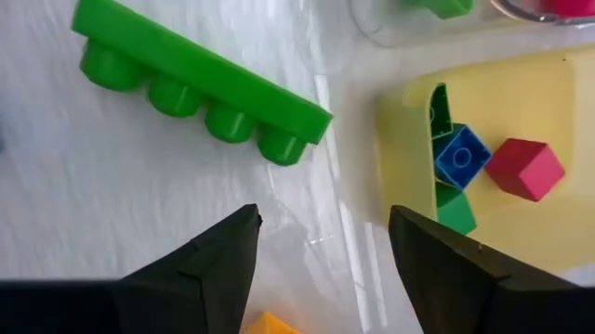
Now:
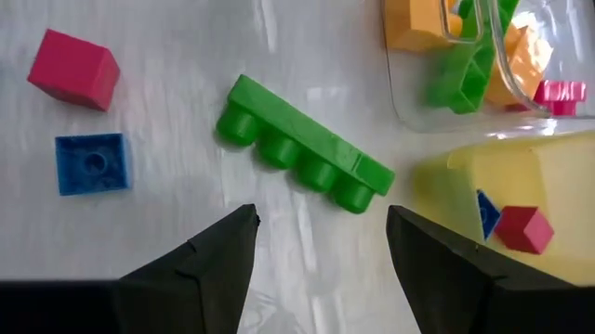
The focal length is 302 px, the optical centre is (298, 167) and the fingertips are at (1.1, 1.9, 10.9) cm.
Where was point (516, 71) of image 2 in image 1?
out of view
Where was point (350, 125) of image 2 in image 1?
[283, 45]
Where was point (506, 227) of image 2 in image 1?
[500, 169]
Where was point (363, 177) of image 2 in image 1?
[289, 126]
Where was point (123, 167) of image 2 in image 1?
out of view
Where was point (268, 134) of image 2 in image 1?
[154, 76]
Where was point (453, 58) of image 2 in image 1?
out of view
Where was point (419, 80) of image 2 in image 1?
out of view
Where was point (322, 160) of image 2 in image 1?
[233, 109]
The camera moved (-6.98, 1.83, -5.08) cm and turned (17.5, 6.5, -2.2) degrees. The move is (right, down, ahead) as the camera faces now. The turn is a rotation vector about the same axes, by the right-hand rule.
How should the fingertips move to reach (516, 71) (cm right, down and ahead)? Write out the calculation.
Match in image 1: out of view, so can't triangulate
Depth by eye ≈ 26.1 cm
Right of the camera ≈ 19.1 cm
Down from the camera ≈ -8.4 cm
From the fingertips = (right, down, depth) − fingertips = (19.1, -8.4, 26.1) − (1.1, 1.9, 10.9) = (18.0, -10.3, 15.2) cm
Between the fingers? no
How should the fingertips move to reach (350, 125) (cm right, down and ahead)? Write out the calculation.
Match in image 1: (283, 45)
Lens distortion: small
Corrected for the turn = (283, 45) rotated by (-17.5, -6.5, 2.2) degrees = (253, 141)
Disparity in x = 253 − 350 = -97 px
Pixels from centre = 253 − 298 = -45 px
Depth = (focal length × move right − pixels from centre × move ahead) / disparity = (302 × (-6.98) − (-45) × (-5.08)) / (-97) = (-2107.96 − 228.6) / (-97) = -2336.56 / (-97) = 24.1 cm
Right of the camera = (x − centre x) × depth / focal length = (350 − 298) × 24.1 / 302 = 4.1 cm
Down from the camera = (y − centre y) × depth / focal length = (125 − 167) × 24.1 / 302 = -3.4 cm
From the fingertips = (right, down, depth) − fingertips = (4.1, -3.4, 24.1) − (1.1, 1.9, 10.9) = (3.0, -5.3, 13.2) cm
Between the fingers? no
